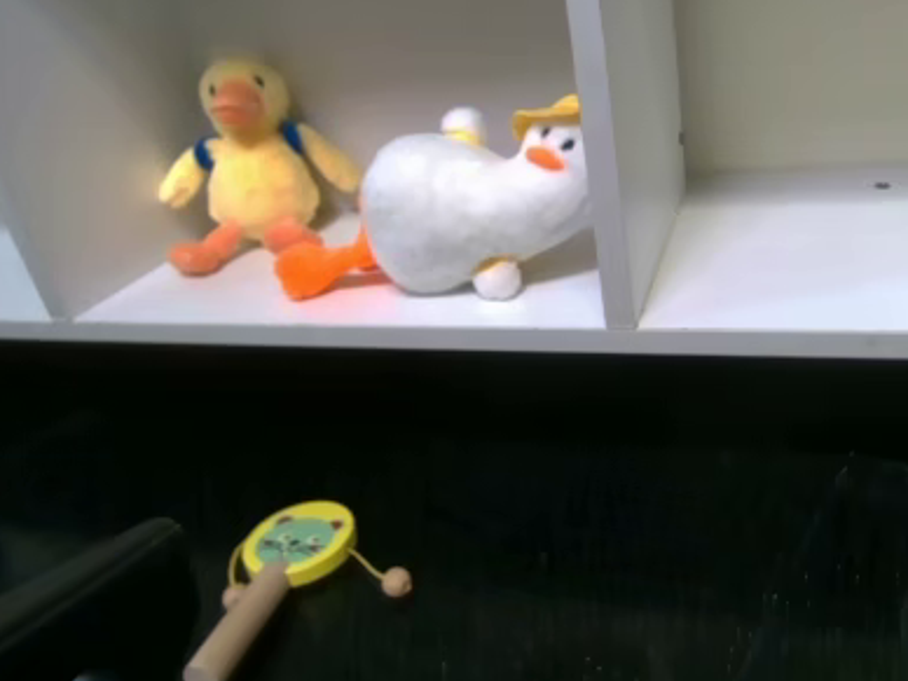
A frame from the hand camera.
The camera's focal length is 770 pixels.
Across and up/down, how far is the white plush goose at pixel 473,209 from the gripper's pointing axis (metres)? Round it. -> 0.04 m left and 0.05 m down
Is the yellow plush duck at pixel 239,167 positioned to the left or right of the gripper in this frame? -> Left
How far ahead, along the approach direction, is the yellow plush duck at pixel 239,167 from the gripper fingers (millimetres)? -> 363 mm
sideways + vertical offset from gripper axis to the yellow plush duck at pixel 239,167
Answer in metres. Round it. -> 0.20 m left and 0.07 m down
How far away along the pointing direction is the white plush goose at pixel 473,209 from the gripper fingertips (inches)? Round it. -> 10 in
